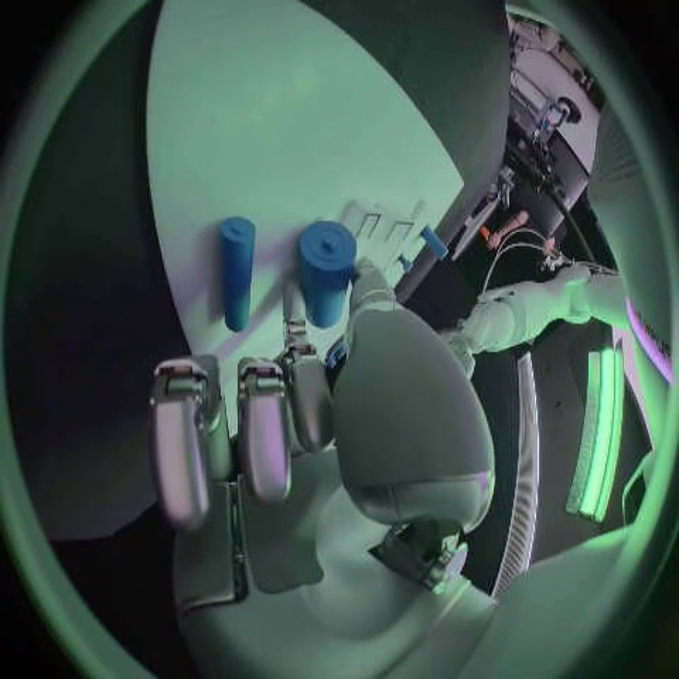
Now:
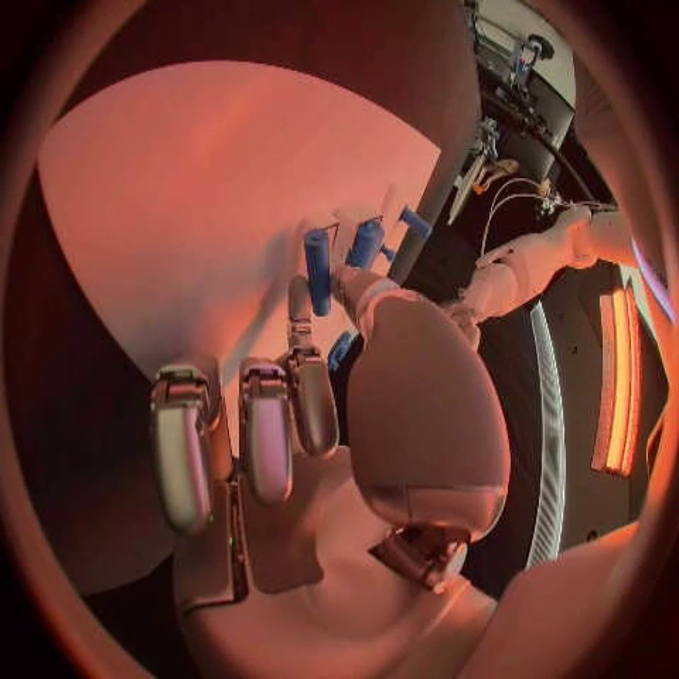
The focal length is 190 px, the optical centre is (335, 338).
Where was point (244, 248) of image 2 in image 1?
[300, 200]
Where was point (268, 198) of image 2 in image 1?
[332, 164]
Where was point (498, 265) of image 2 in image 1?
[499, 303]
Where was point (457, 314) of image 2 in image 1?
[454, 343]
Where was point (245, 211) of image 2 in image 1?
[313, 166]
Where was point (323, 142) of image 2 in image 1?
[384, 137]
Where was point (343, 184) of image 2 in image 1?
[387, 182]
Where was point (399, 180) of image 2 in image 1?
[427, 198]
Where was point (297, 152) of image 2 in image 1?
[365, 136]
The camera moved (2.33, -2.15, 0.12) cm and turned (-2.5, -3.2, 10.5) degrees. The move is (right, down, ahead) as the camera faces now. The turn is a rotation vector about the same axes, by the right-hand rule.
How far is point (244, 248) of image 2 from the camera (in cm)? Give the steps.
Same point in image 1: (300, 200)
Lens distortion: too large to triangulate
Depth by eye ~ 8.8 cm
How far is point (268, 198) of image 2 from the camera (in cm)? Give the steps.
Same point in image 1: (332, 164)
Lens distortion: too large to triangulate
Depth by eye ~ 8.2 cm
